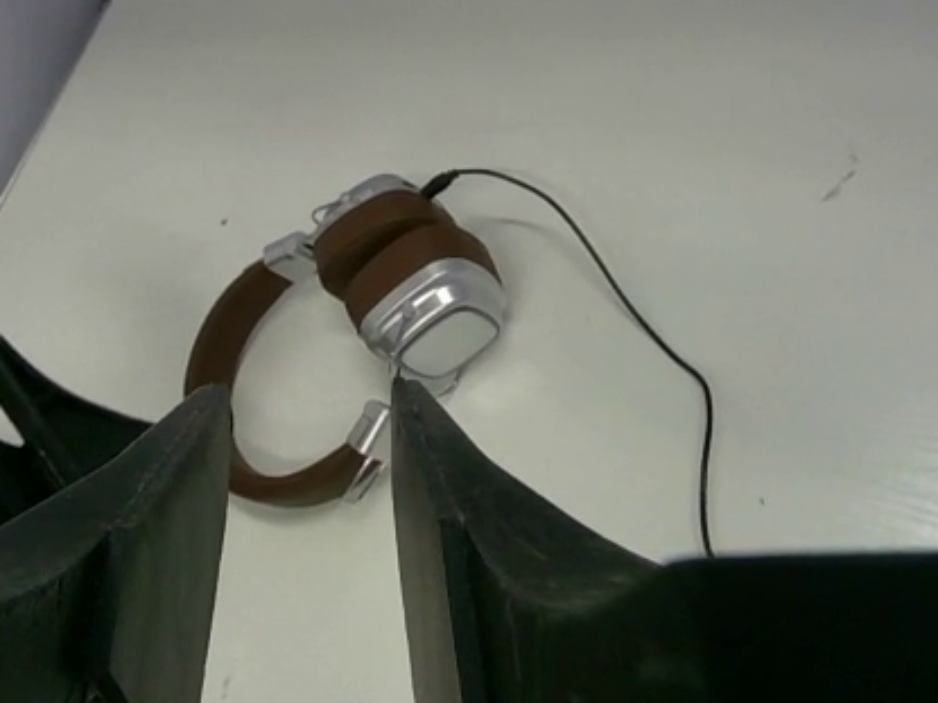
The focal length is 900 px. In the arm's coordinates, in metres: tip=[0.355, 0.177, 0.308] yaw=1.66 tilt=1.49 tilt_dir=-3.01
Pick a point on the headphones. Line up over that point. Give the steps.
Headphones: at (414, 279)
Spot straight below the gripper: (699, 681)
Offset right in the picture ≈ -0.075 m
Offset up in the picture ≈ 0.174 m
Picture right, in the arm's axes = (cos(yaw), sin(yaw)) = (cos(1.66), sin(1.66)) = (-0.089, 0.996)
Picture up, in the arm's axes = (-sin(yaw), cos(yaw)) = (-0.996, -0.089)
Move = offset right * picture right + offset up * picture up = -0.075 * (-0.089, 0.996) + 0.174 * (-0.996, -0.089) = (-0.167, -0.090) m
Goal = tip + move = (0.355, 0.177) + (-0.167, -0.090) = (0.188, 0.087) m
Length of the move = sqrt((-0.167)^2 + (-0.090)^2) = 0.190 m
Lined up before the move (within 0.02 m)? 0.190 >= 0.02, so no
